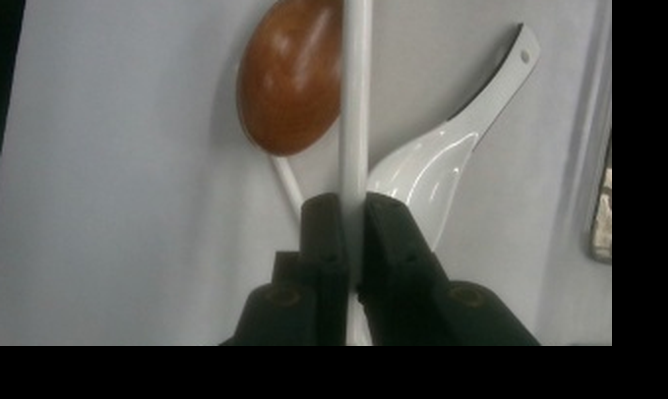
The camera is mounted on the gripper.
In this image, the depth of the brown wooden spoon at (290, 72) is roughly 144 millimeters.
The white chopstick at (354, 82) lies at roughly 91 millimeters from the camera.
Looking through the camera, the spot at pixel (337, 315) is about 72 millimeters away.
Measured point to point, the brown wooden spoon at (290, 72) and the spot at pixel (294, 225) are 59 millimeters apart.
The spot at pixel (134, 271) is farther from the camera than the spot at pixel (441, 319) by 88 millimeters.
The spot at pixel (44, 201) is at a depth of 141 millimeters.
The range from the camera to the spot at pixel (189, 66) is 154 millimeters.
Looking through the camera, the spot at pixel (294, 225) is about 168 millimeters away.
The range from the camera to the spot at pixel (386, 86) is 180 millimeters.
